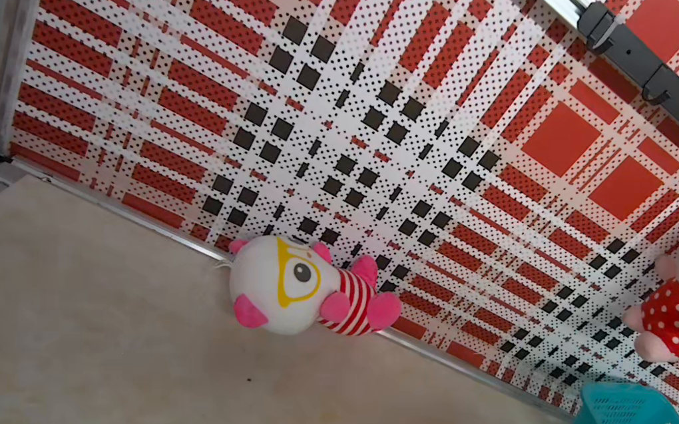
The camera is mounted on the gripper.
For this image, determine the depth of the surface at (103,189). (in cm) The camera is 61.3 cm from the surface at (103,189).
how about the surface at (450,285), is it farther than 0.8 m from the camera nope
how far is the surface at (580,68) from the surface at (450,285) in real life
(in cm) 32.9 cm or so.
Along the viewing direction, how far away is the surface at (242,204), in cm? Somewhere near 60.4 cm.
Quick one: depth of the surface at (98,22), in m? About 0.505 m from the camera.
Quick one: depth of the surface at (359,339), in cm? I'd say 60.2 cm.
